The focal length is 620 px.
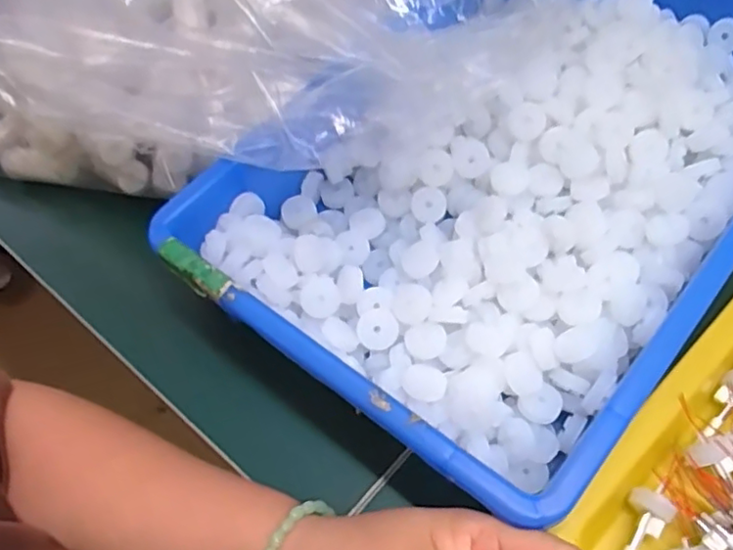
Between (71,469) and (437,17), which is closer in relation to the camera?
(71,469)

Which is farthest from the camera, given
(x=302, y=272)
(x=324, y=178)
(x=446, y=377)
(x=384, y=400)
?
(x=324, y=178)

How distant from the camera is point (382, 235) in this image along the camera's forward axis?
1.221ft

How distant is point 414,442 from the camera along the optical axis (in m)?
0.256

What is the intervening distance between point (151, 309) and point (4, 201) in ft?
0.482

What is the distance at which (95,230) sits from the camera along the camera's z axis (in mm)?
416

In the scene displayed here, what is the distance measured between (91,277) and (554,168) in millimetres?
289

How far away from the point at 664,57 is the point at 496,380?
0.730 ft

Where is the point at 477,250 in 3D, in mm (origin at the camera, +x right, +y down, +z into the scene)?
(61, -12, 337)

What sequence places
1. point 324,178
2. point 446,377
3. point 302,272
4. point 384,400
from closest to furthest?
point 384,400 < point 446,377 < point 302,272 < point 324,178

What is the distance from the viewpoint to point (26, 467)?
0.992 feet

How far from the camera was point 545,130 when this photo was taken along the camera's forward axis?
36.0 centimetres

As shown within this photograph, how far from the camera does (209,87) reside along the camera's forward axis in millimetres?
371

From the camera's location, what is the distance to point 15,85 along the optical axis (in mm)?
332

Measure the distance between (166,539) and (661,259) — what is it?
0.276 m

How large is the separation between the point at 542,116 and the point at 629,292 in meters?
0.117

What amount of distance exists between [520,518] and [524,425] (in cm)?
5.5

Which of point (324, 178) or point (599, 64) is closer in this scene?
point (599, 64)

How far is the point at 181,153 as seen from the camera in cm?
37.5

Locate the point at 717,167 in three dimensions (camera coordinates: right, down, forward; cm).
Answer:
(19.2, -5.7, 33.7)

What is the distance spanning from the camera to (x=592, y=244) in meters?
0.324

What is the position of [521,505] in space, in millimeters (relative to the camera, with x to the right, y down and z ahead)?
(62, 92, 234)

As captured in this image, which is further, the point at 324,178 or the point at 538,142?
the point at 324,178
